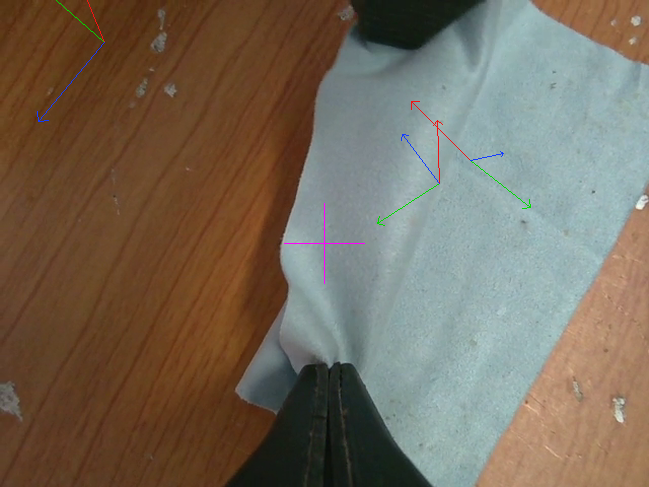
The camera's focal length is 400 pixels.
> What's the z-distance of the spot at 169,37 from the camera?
12.4 centimeters
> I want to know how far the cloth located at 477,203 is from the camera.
10.9 centimeters
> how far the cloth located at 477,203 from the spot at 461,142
1.8 centimeters
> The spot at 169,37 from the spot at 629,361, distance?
16.2 centimeters
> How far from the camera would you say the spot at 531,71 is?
11.3 centimeters
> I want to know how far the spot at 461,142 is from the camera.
11.1 centimeters
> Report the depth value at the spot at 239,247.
11.4 centimeters
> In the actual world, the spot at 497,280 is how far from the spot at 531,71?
6.1 centimeters
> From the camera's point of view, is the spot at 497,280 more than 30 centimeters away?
No
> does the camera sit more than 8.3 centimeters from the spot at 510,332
Yes
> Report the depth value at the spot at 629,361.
10.4 centimeters
